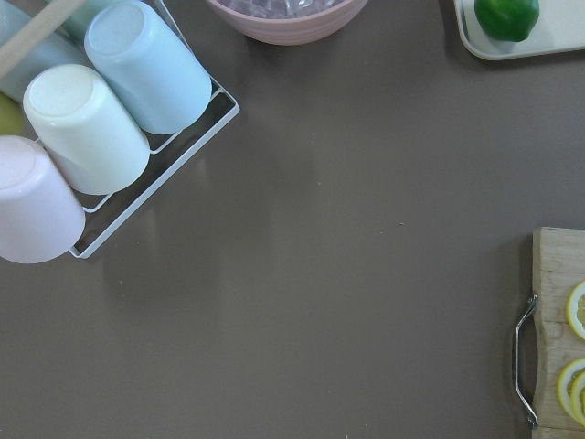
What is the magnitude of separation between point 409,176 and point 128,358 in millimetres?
334

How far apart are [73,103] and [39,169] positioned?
0.052 meters

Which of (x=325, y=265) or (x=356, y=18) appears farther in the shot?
(x=356, y=18)

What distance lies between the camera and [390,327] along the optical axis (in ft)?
1.326

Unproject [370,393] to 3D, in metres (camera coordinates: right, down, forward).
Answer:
(0.073, 0.161, 0.396)

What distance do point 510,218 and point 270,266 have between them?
0.239m

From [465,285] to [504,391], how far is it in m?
0.100

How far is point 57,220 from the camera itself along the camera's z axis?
0.325 metres

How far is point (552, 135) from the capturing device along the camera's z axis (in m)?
0.419

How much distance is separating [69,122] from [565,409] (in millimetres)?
455

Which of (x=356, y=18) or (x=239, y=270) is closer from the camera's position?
(x=239, y=270)

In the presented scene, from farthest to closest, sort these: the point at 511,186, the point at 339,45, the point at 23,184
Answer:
the point at 339,45, the point at 511,186, the point at 23,184

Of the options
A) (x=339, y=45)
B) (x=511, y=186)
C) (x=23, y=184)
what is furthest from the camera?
(x=339, y=45)

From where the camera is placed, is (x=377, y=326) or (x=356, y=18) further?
(x=356, y=18)

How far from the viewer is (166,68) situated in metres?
0.312

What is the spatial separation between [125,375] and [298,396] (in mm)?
172

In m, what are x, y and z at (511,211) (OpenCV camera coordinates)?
(0.212, -0.009, 0.411)

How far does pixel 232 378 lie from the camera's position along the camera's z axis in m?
0.410

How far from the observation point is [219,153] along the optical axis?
44.8cm

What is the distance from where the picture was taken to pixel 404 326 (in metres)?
0.403

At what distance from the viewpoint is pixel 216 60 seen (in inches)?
18.31

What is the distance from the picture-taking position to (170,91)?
0.325 metres

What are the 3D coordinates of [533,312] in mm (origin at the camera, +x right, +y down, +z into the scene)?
(221, 83, 388)
